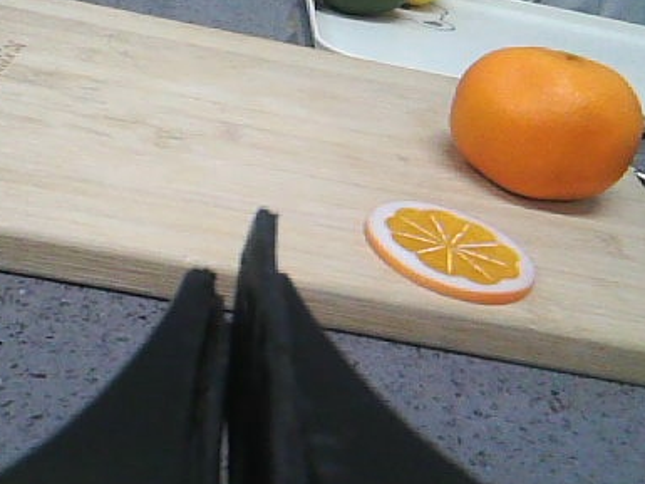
From the camera's point of view, is the spot at pixel (315, 437) more than 6 cm away? Yes or no?
yes
Which one is more distant from the lens: the spot at pixel (409, 47) or the spot at pixel (354, 434)? Answer in a sentence.
My answer is the spot at pixel (409, 47).
Is the spot at pixel (322, 210) more distant from the camera than 70 cm? Yes or no?
no
From this vantage point, how far off is the spot at pixel (161, 34)? Round it. Tell me briefly.
Somewhere near 42 cm.
Looking at this photo, what's the depth of the spot at pixel (426, 141)? Round it. Tell me briefly.
About 38 cm.
I want to know how far the spot at pixel (113, 365) is from the camera. Round it. Answer in a sentence.
I'd estimate 23 cm.
